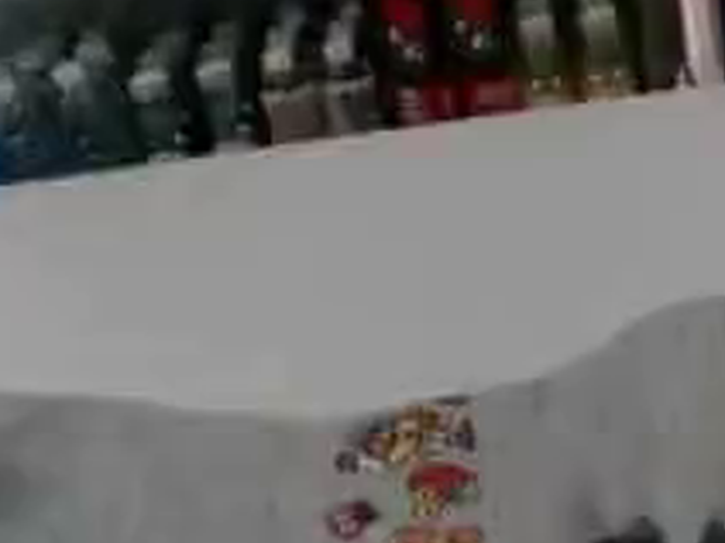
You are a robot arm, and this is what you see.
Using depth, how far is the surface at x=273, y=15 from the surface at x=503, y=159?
About 1031 millimeters apart.
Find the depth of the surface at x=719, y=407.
Somewhere near 275 millimeters.
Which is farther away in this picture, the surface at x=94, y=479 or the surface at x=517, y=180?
The surface at x=517, y=180 is more distant.
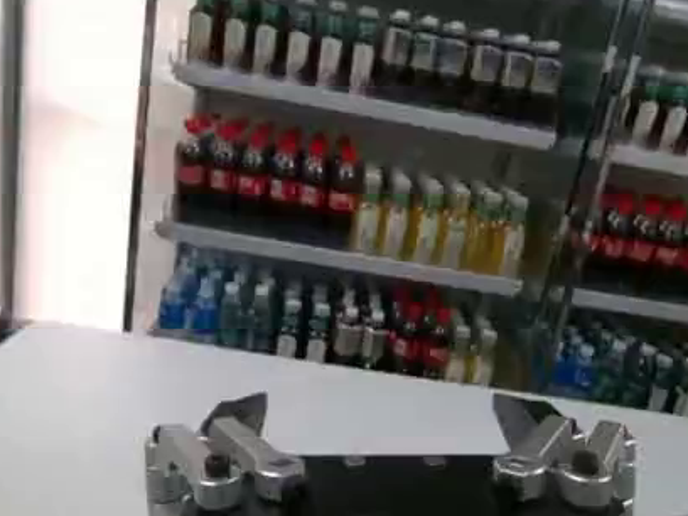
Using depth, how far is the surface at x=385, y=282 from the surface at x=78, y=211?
About 1129 millimeters apart.
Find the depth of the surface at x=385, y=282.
Somewhere near 1569 millimeters.
